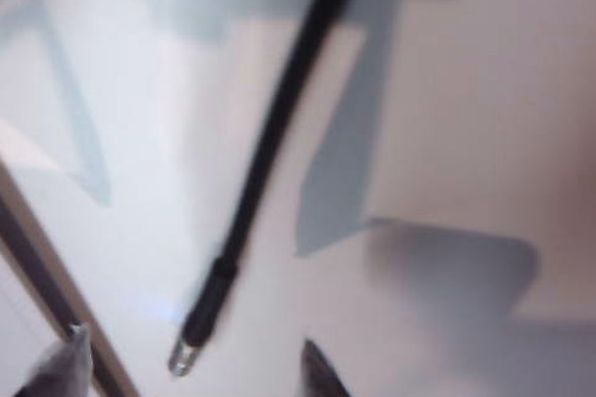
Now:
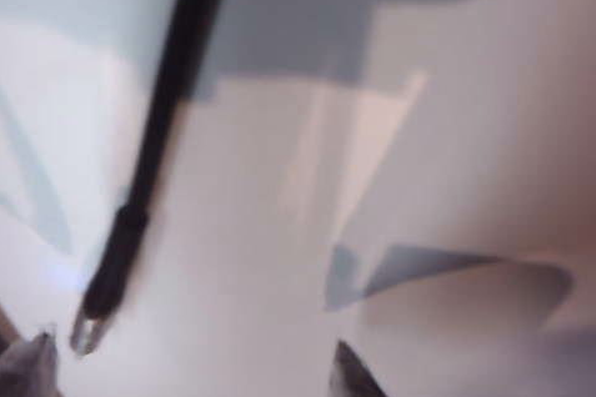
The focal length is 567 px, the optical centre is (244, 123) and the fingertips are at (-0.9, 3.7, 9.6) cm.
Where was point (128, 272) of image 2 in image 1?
[219, 311]
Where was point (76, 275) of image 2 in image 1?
[174, 308]
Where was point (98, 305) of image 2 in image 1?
[193, 336]
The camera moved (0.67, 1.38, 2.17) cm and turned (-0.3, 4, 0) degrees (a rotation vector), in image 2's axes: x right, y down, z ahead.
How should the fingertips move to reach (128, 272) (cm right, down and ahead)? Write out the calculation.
Same point in image 1: (219, 311)
Lens distortion: small
Without the rotation = (219, 311) rotated by (0.3, -4, 0) degrees = (179, 309)
Shift in x = 179 − 128 = 51 px
Pixels from centre = 179 − 244 = -65 px
Depth = (focal length × move right − pixels from centre × move ahead) / shift = (567 × 0.67 − (-65) × 2.17) / 51 = (379.89 − (-141.05)) / 51 = 520.94 / 51 = 10.2 cm
Right of the camera = (x − centre x) × depth / focal length = (128 − 244) × 10.2 / 567 = -2.1 cm
Down from the camera = (y − centre y) × depth / focal length = (272 − 123) × 10.2 / 567 = 2.7 cm
From the fingertips = (right, down, depth) − fingertips = (-2.1, 2.7, 10.2) − (-0.9, 3.7, 9.6) = (-1.2, -1.0, 0.6) cm
Between the fingers? maybe
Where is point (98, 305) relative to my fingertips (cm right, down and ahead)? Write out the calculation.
Same point in image 1: (193, 336)
Lens distortion: small
Without the rotation = (193, 336) rotated by (0.3, -4, 0) degrees = (153, 334)
Shift in x = 153 − 98 = 55 px
Pixels from centre = 153 − 244 = -91 px
Depth = (focal length × move right − pixels from centre × move ahead) / shift = (567 × 0.67 − (-91) × 2.17) / 55 = (379.89 − (-197.47)) / 55 = 577.36 / 55 = 10.5 cm
Right of the camera = (x − centre x) × depth / focal length = (98 − 244) × 10.5 / 567 = -2.7 cm
Down from the camera = (y − centre y) × depth / focal length = (305 − 123) × 10.5 / 567 = 3.4 cm
From the fingertips = (right, down, depth) − fingertips = (-2.7, 3.4, 10.5) − (-0.9, 3.7, 9.6) = (-1.8, -0.3, 0.9) cm
Between the fingers? maybe
